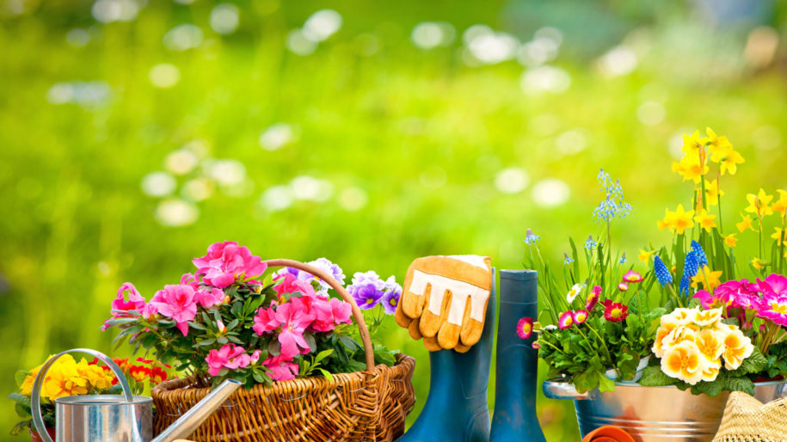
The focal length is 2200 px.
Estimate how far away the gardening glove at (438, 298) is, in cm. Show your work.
Endpoints: (458, 255), (458, 352)
Physical size ~ 14.3 cm
Apparent size = 352 - 255 = 97 px
Distance = focal length * physical size / apparent size = 2200 * 14.3 / 97 = 324.3 cm
